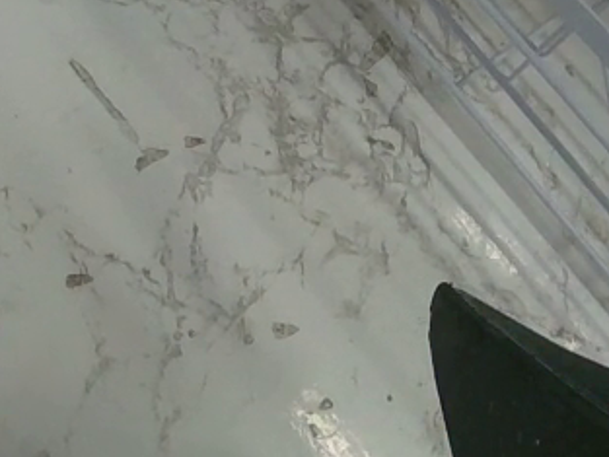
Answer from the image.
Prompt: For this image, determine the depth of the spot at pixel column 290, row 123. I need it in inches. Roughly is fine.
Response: About 14 in.

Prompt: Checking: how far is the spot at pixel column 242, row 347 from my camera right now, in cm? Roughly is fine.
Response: About 31 cm from the camera.

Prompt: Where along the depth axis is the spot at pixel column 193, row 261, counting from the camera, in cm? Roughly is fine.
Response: Close to 31 cm.

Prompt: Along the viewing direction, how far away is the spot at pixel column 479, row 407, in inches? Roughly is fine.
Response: It's roughly 5 in from the lens.

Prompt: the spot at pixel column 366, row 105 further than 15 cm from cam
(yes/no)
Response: yes

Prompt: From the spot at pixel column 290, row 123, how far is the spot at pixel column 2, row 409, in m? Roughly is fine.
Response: Looks like 0.17 m.

